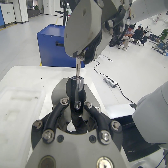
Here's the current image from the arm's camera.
What is the distance between the camera and the blue cabinet located at (x=51, y=47)?
=> Approx. 2 ft.
please estimate depth for the grey power box located at (x=111, y=81)
=> Approx. 5 ft.
Estimate how far from the lens the pale shiny floor located at (x=11, y=39) is.
=> Approx. 7 ft.
What distance is point (x=125, y=137) from the camera at?
=> Approx. 2 ft.
At what distance from the camera does point (x=150, y=41) appear?
=> Approx. 19 ft.
Which one's nearer, the white foam tray located at (x=3, y=111) or the lock located at (x=76, y=91)?
=> The lock.
